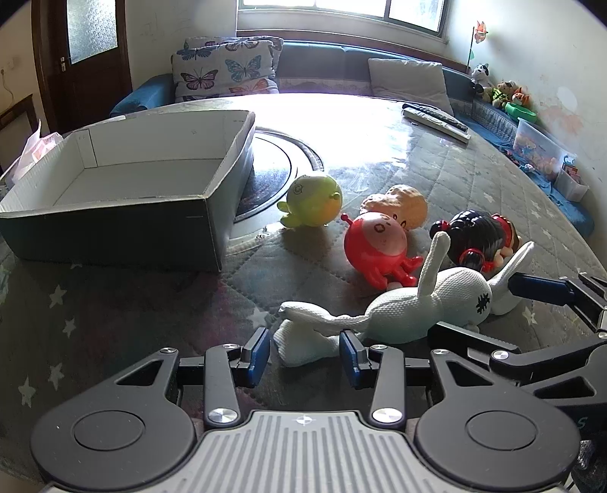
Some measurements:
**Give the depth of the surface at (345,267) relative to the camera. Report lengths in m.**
~0.233 m.

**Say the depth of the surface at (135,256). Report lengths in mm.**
~198 mm.

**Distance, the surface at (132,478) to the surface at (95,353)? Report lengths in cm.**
~17.9 cm.

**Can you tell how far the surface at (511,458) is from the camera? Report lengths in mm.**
~36 mm.

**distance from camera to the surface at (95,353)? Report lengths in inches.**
~6.3 in.

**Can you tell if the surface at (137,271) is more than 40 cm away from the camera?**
Nope.

